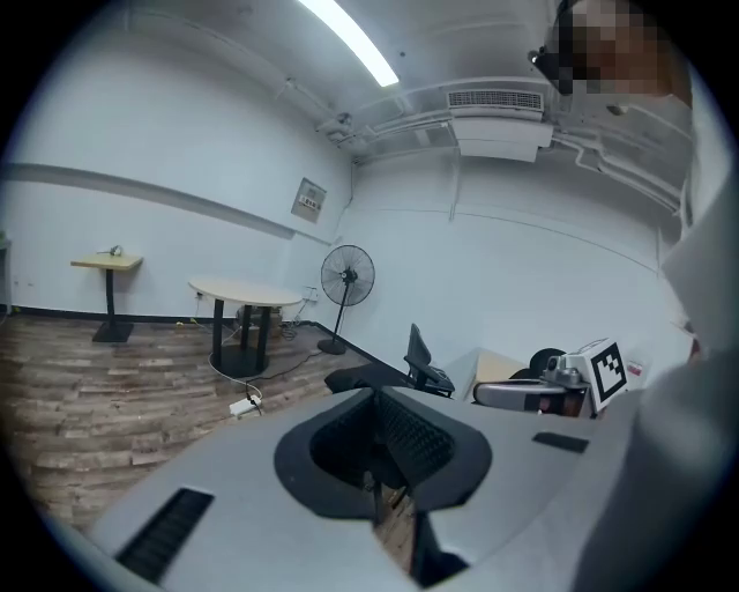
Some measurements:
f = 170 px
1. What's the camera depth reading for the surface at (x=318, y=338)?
251 centimetres.
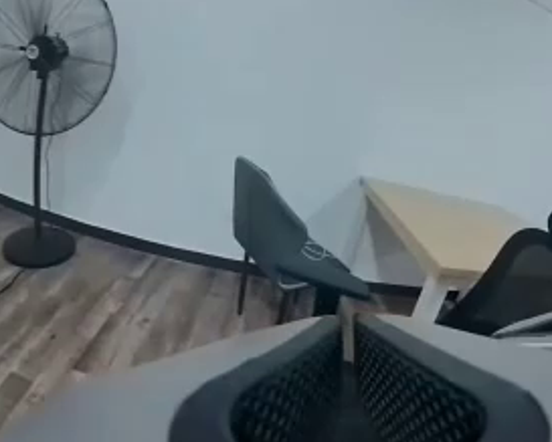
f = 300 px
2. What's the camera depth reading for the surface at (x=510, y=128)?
146 centimetres.
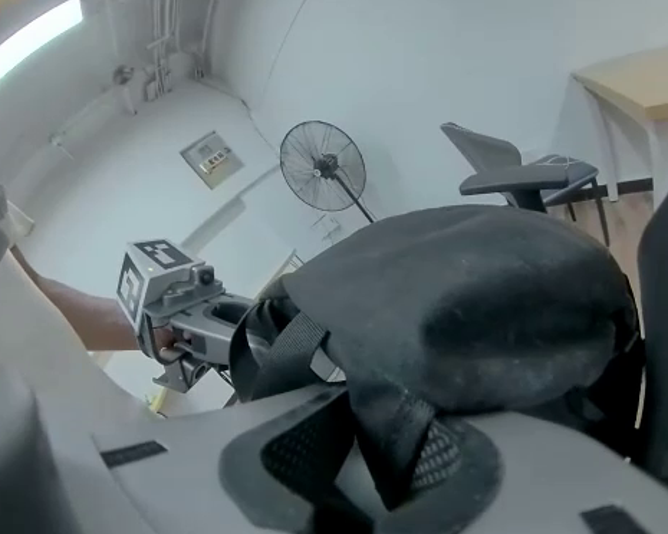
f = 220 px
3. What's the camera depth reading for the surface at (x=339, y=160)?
166 centimetres.
